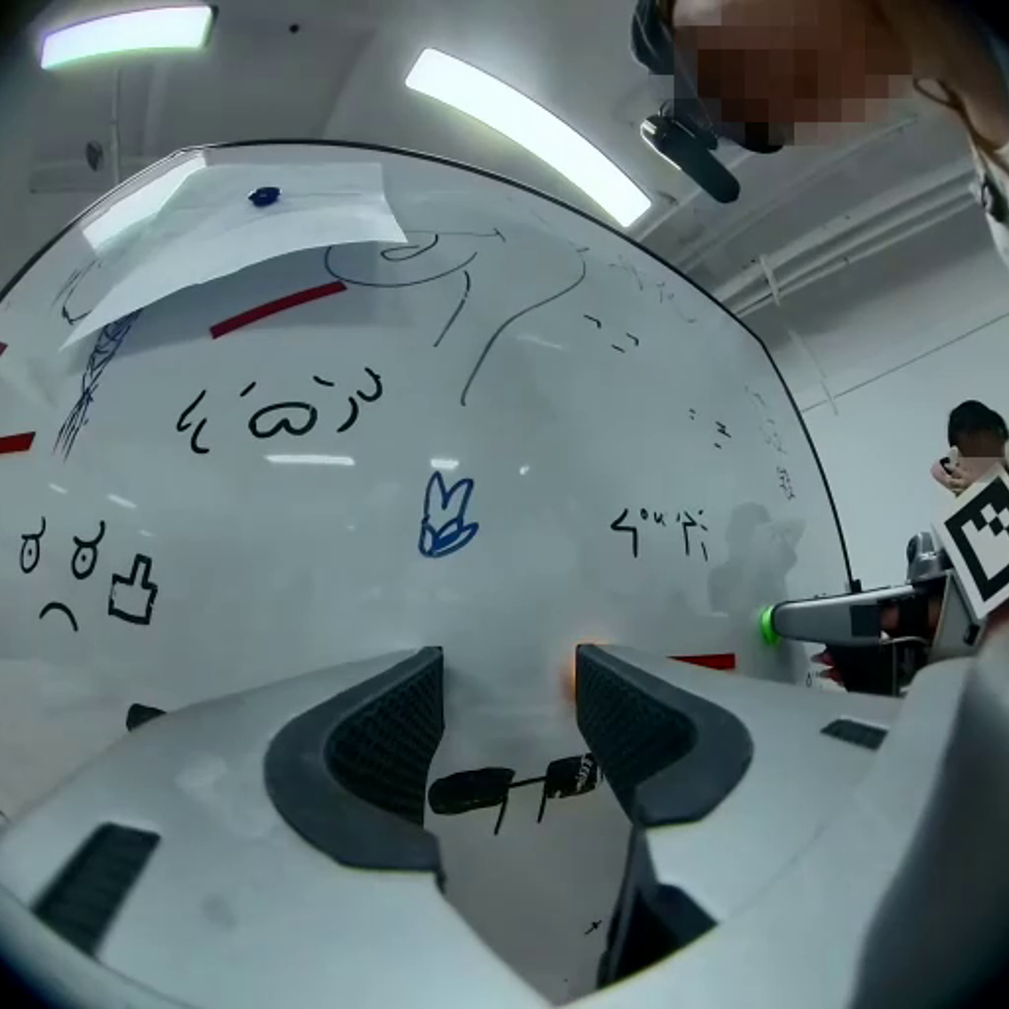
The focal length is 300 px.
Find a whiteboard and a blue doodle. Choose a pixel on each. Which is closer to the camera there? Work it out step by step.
Whiteboard: pixel (493, 440), depth ≈ 14.4 cm
Blue doodle: pixel (446, 531), depth ≈ 12.1 cm
Compare the depths: 12.1 < 14.4
Answer: blue doodle
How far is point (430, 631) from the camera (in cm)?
10.5
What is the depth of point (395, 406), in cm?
13.0
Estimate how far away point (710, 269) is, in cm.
163.9
